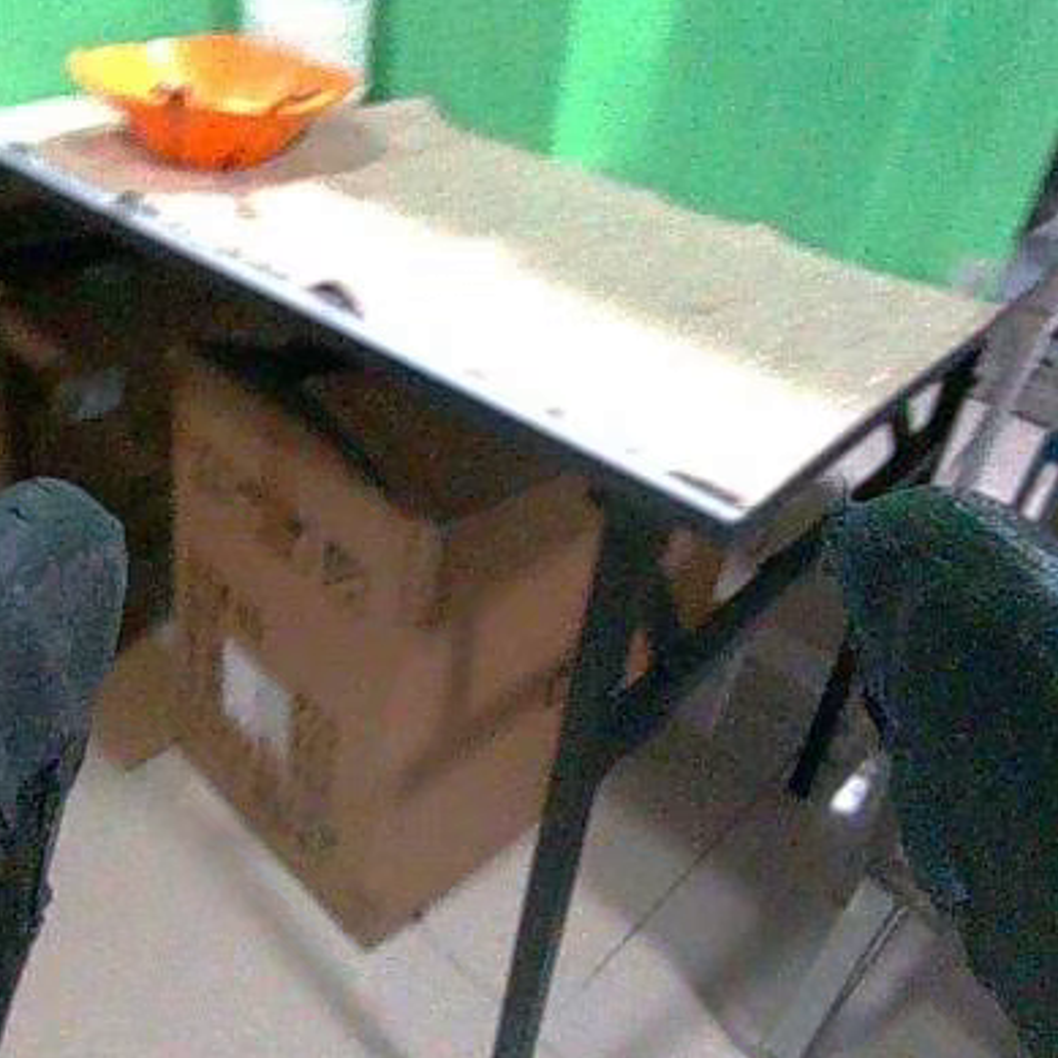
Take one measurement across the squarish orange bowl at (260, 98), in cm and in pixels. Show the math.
Real size ≈ 15.0 cm
Endpoints: (124, 110), (349, 91)
Size in pixels = sqrt((349 - 124)^2 + (110 - 91)^2) = 226 px
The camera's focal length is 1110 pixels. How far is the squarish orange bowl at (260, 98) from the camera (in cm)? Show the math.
Depth = focal length * real size / size in pixels = 1110 * 15.0 / 226 = 73.7 cm
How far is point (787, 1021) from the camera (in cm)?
89.5
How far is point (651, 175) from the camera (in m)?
0.781
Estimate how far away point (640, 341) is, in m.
0.572
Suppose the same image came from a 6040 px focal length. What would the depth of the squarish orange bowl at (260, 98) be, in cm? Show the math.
Depth = focal length * real size / size in pixels = 6040 * 15.0 / 226 = 400.9 cm
